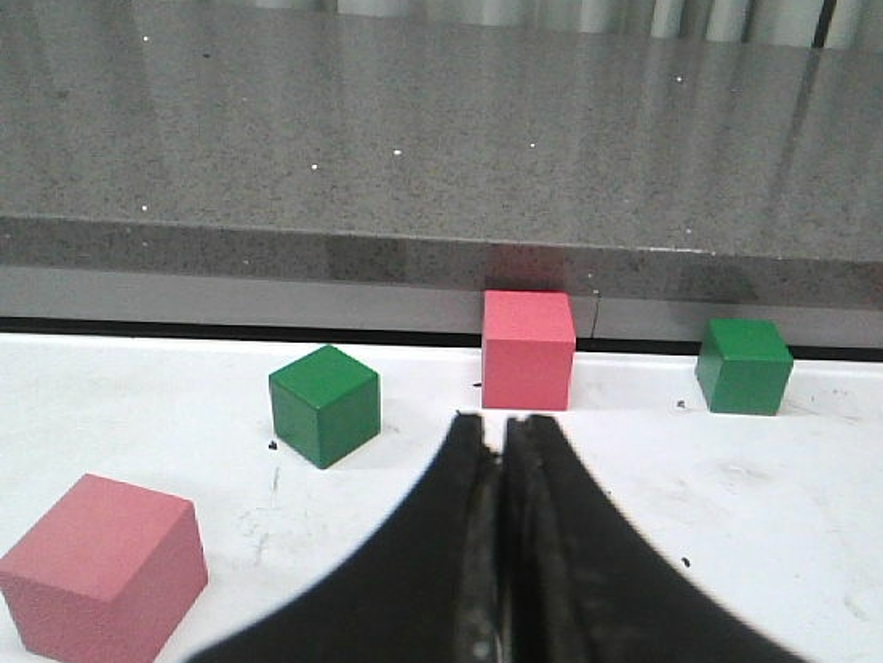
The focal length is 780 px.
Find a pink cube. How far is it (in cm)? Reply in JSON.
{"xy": [101, 580], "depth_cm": 33.7}
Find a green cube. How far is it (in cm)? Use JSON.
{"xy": [325, 396], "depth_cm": 46.6}
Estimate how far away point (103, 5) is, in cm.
100.0
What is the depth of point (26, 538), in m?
0.352
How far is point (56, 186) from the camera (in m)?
0.568
